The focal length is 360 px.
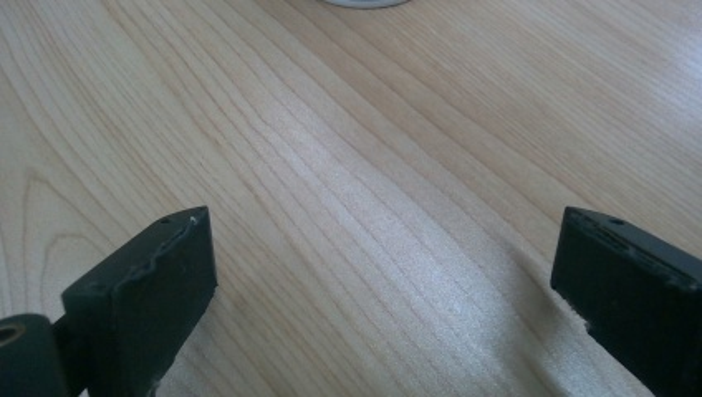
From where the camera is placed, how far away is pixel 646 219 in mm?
111

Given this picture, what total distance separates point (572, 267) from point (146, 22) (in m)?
0.188

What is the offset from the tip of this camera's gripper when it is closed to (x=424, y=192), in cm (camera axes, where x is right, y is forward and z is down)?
(1.5, 0.5, -0.8)

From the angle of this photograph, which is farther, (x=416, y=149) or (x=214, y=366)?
(x=416, y=149)

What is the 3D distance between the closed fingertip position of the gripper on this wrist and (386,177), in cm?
1.6

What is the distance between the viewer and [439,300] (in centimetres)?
10.2

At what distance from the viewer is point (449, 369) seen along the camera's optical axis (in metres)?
0.094

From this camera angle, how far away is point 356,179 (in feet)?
0.395

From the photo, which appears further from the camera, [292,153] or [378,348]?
[292,153]

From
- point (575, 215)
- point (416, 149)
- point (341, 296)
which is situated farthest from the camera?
point (416, 149)

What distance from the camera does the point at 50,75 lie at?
14.7 centimetres

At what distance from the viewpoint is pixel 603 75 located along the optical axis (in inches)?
5.42

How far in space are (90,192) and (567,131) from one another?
0.546 ft

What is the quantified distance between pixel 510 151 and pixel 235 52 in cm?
11.5

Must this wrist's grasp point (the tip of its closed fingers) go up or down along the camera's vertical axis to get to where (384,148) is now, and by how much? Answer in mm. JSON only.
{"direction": "up", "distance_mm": 24}

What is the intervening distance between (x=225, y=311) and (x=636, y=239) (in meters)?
0.099

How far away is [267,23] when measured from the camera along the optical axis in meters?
0.157

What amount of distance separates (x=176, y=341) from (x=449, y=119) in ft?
0.355

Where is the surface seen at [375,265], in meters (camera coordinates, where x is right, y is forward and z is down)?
(0.007, 0.107, 0.020)

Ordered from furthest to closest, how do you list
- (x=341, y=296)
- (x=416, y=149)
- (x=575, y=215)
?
(x=416, y=149) → (x=341, y=296) → (x=575, y=215)

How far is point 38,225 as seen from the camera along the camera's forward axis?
0.116 m

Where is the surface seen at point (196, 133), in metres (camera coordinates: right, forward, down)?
(-0.056, 0.131, -0.024)

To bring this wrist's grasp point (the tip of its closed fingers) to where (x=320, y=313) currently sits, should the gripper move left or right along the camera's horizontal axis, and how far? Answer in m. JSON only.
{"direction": "left", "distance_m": 0.017}

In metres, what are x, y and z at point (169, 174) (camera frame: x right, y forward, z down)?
(-0.062, 0.123, -0.008)

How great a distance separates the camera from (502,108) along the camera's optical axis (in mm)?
132

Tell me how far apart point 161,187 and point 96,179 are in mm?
24
